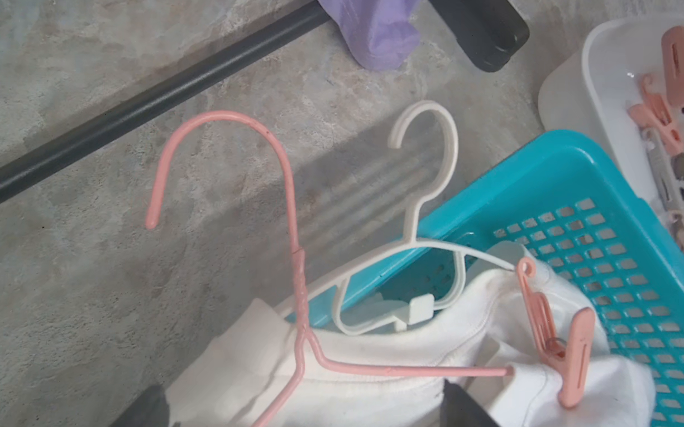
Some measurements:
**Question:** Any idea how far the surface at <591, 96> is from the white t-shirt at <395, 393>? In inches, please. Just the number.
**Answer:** 10.3

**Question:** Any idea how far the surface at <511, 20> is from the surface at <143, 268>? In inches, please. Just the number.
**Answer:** 13.8

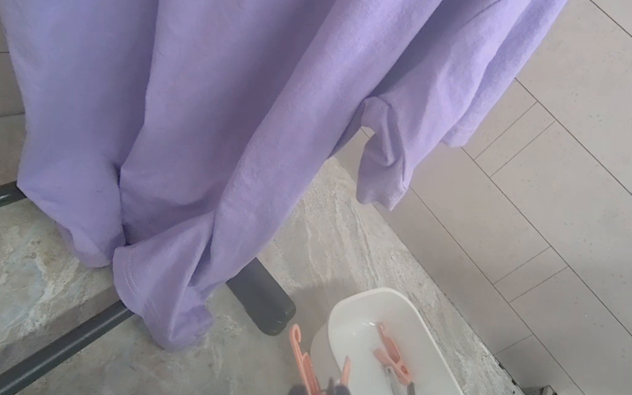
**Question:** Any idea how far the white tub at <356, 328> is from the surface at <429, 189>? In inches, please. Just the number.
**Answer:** 12.1

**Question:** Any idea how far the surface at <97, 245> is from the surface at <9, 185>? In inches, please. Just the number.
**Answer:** 4.0

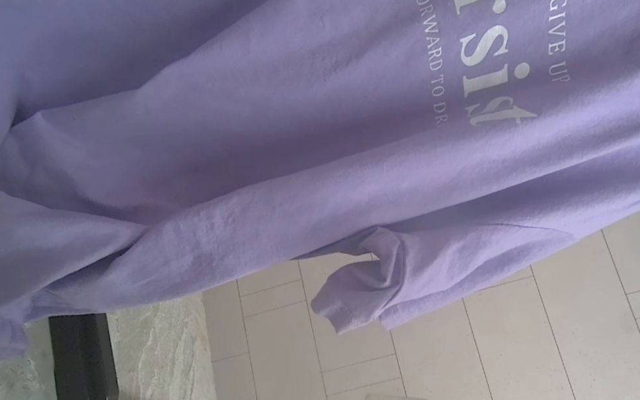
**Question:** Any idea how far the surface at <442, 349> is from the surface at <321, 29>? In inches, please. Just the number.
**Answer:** 22.0

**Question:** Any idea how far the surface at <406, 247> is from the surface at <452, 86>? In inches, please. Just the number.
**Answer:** 4.9

